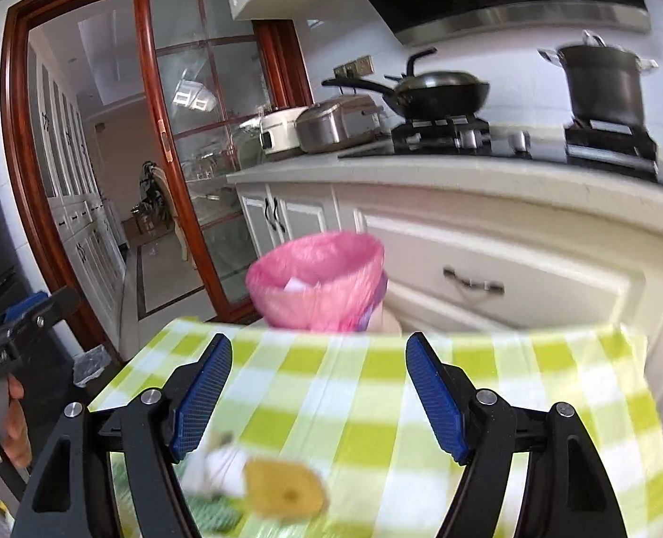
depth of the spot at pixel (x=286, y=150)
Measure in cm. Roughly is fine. Roughly 119 centimetres.
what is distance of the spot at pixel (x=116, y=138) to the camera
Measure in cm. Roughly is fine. Roughly 367 centimetres.
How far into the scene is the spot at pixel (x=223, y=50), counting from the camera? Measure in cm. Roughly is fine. Roughly 117 centimetres.
